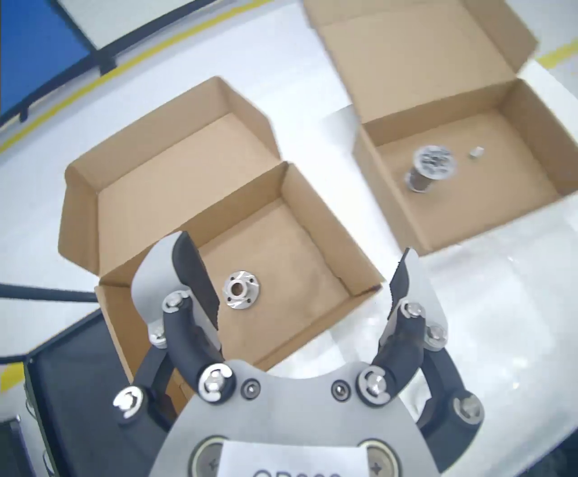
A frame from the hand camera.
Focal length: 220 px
Tell me the distance between the camera and the spot at 255,374. Measure in millimetres. Roughly is fine. Leave out the unit.
65
Tell me the distance between the camera and the spot at 279,231. Measure in millimetres. Roughly is fine. Leave out the unit.
349
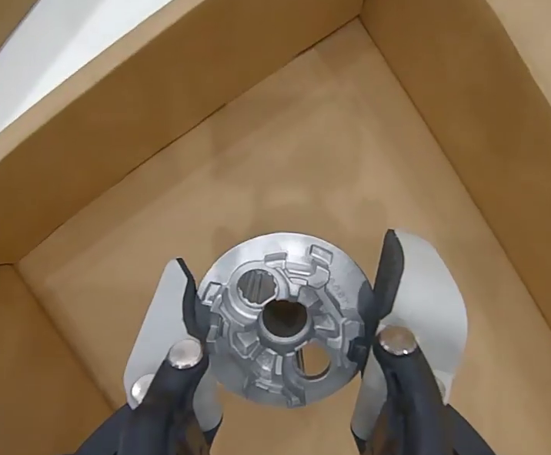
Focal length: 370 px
Tell me the distance between the camera and the spot at 288,373. Measure in millimetres. Roughly is fine. Leave out the unit.
113
Tell me the distance between the camera and the spot at 498,225. Measure in millimetres. Roughly is fine. Leave out the unit.
166
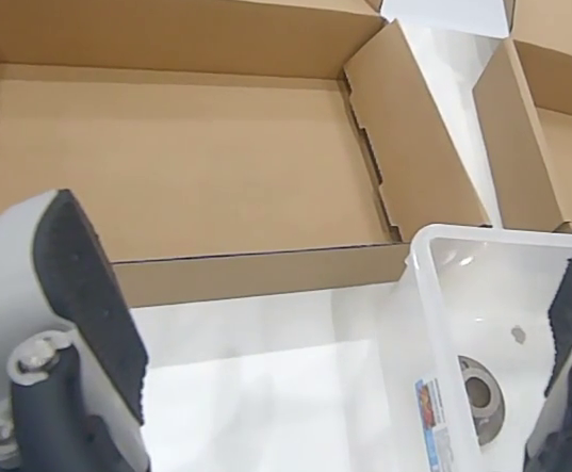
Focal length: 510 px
Tell me the distance between the camera and the spot at 364,53. Measure in millimetres. Roughly is fine. Leave out the unit.
422
Tell me the distance between the camera and the spot at 81,195. Measure in millimetres. Roughly is fine. Leave out the unit.
340
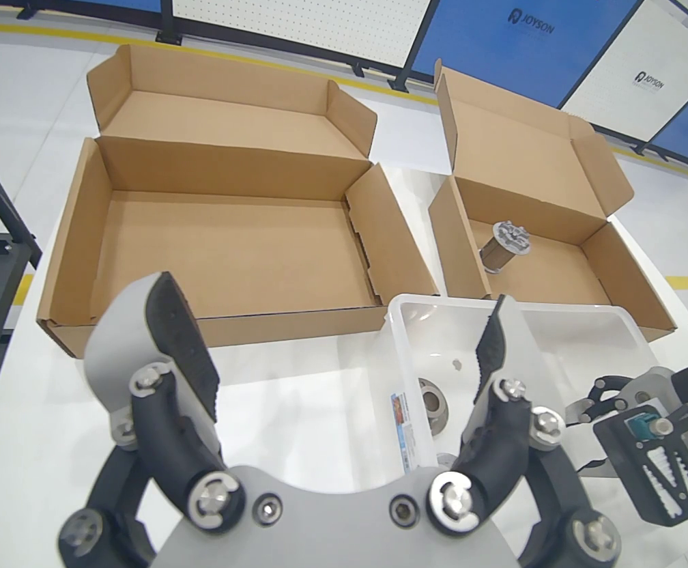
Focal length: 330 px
Tell me the distance between the camera and the spot at 2,123. Measure in millimetres. Roughly is fine. Leave out the unit.
1045
Tell me the distance between the camera and the spot at 531,513. Measure in millimetres. Roughly is fine. Leave out the unit.
310
